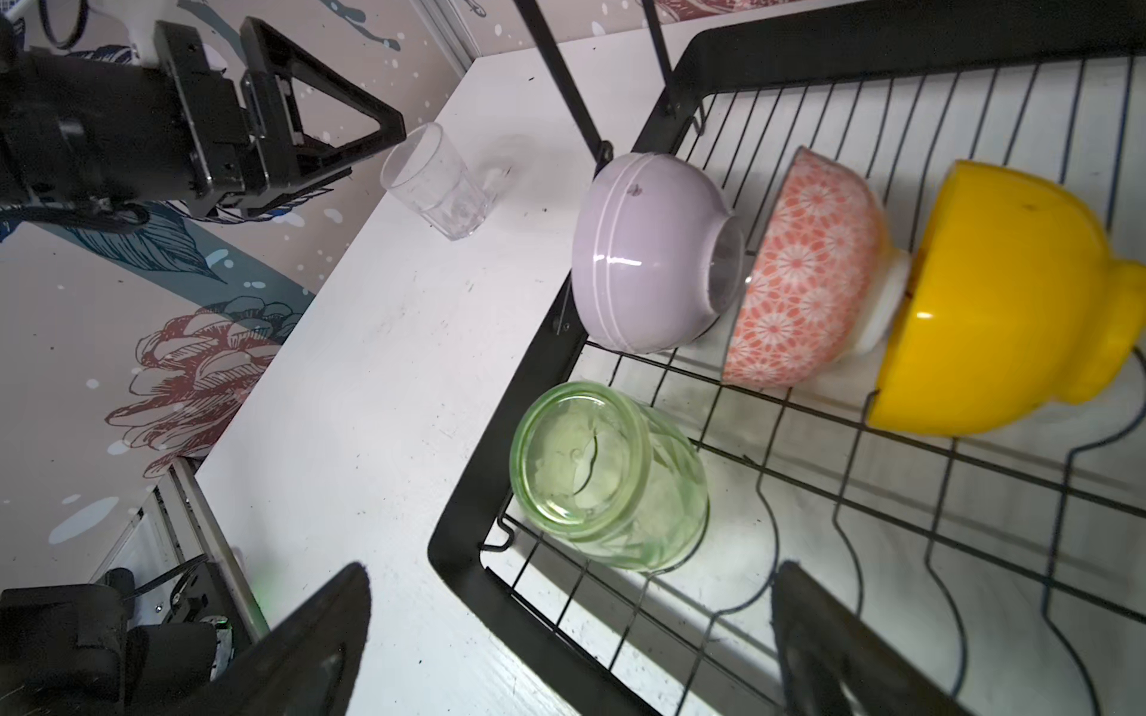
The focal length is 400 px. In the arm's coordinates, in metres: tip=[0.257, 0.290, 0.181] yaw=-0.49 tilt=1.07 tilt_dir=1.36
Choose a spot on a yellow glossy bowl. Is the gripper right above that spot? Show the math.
Yellow glossy bowl: at (1020, 319)
Where the gripper would land: (701, 595)
Offset right in the image ≈ 0.132 m
Offset up in the image ≈ 0.068 m
Image right, in the arm's axes = (cos(yaw), sin(yaw)) = (cos(-0.49), sin(-0.49)) = (0.882, -0.471)
Image up, in the arm's axes = (-sin(yaw), cos(yaw)) = (0.471, 0.882)
Move = offset right * image right + offset up * image up = 0.132 * (0.882, -0.471) + 0.068 * (0.471, 0.882) = (0.148, -0.002) m
New position = tip + move = (0.257, 0.290) + (0.148, -0.002) = (0.405, 0.288) m
Length of the move = sqrt(0.148^2 + (-0.002)^2) = 0.148 m
Lined up (within 0.02 m)? 0.148 >= 0.02, so no
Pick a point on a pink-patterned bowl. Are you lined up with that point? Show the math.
Pink-patterned bowl: at (829, 272)
Where the gripper would land: (701, 595)
Offset right in the image ≈ 0.087 m
Offset up in the image ≈ 0.100 m
Image right, in the arm's axes = (cos(yaw), sin(yaw)) = (cos(-0.49), sin(-0.49)) = (0.882, -0.471)
Image up, in the arm's axes = (-sin(yaw), cos(yaw)) = (0.471, 0.882)
Move = offset right * image right + offset up * image up = 0.087 * (0.882, -0.471) + 0.100 * (0.471, 0.882) = (0.124, 0.047) m
New position = tip + move = (0.257, 0.290) + (0.124, 0.047) = (0.381, 0.337) m
Length of the move = sqrt(0.124^2 + 0.047^2) = 0.133 m
Lined up (within 0.02 m)? 0.133 >= 0.02, so no
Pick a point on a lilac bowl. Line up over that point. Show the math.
Lilac bowl: at (658, 240)
Where the gripper would land: (701, 595)
Offset right in the image ≈ 0.024 m, after correcting for the viewing angle (in raw pixels, the point is left of the landing spot)
Offset up in the image ≈ 0.141 m
Image right, in the arm's axes = (cos(yaw), sin(yaw)) = (cos(-0.49), sin(-0.49)) = (0.882, -0.471)
Image up, in the arm's axes = (-sin(yaw), cos(yaw)) = (0.471, 0.882)
Move = offset right * image right + offset up * image up = 0.024 * (0.882, -0.471) + 0.141 * (0.471, 0.882) = (0.088, 0.113) m
New position = tip + move = (0.257, 0.290) + (0.088, 0.113) = (0.345, 0.403) m
Length of the move = sqrt(0.088^2 + 0.113^2) = 0.143 m
Already lined up (within 0.02 m)? 0.143 >= 0.02, so no
